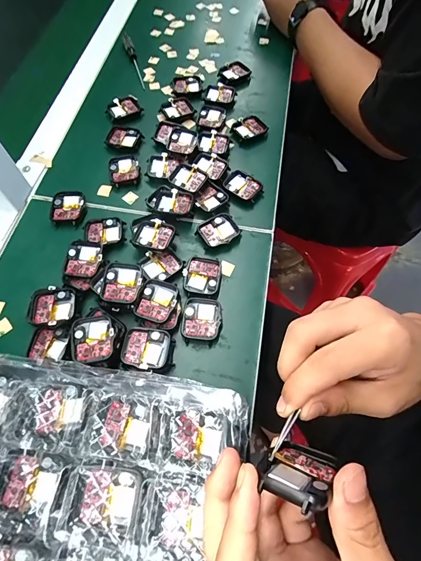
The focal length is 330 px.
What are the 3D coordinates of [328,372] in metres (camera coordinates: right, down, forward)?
(0.068, 0.053, 0.190)

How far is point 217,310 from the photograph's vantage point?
334mm

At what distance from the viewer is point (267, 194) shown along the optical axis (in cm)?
40.7

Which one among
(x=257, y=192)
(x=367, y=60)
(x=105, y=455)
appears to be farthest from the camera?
(x=367, y=60)

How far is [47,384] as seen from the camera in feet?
0.839

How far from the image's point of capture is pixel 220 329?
1.080 feet

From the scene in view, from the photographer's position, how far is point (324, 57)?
1.620 ft

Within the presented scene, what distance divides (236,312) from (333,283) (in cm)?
57.8

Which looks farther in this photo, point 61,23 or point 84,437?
point 61,23

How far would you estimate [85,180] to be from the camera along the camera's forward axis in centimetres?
41.8

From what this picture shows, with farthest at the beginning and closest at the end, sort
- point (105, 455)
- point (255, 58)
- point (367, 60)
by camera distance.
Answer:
point (255, 58)
point (367, 60)
point (105, 455)

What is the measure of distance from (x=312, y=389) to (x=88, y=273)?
9.83 inches

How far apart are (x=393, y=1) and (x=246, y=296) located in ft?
1.264

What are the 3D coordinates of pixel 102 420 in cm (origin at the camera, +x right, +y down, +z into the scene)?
(-8.0, 10.4, 24.4)

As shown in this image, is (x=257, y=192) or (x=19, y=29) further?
(x=19, y=29)

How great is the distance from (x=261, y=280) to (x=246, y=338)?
67 mm

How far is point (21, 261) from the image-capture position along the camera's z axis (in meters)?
0.366

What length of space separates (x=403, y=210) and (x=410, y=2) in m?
0.327

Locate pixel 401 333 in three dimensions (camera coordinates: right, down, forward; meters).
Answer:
(0.112, 0.031, 0.193)

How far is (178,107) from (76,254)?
265mm

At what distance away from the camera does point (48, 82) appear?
0.511 meters

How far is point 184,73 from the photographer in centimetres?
51.0

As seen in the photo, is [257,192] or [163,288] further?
[257,192]
